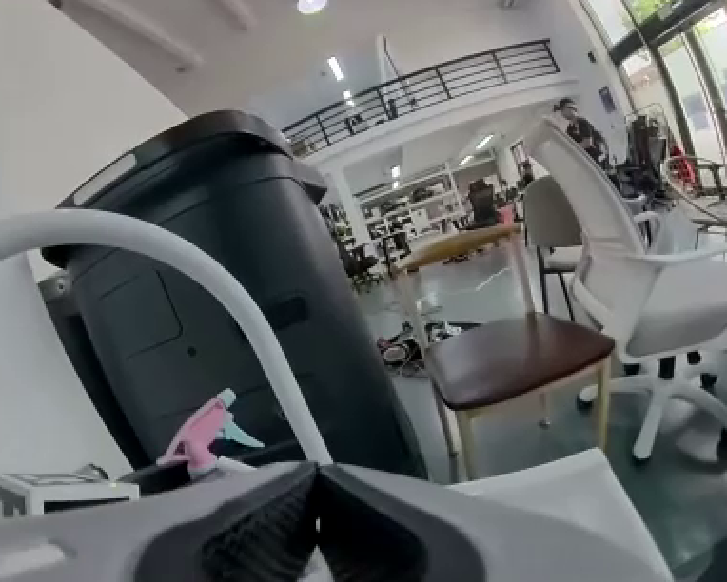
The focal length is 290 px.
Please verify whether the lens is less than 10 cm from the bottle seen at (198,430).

No.

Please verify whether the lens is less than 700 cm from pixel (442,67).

Yes.

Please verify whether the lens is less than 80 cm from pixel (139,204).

Yes.

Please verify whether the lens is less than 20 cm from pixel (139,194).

No.

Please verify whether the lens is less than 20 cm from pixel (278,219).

No.

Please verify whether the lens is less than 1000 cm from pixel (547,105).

Yes.

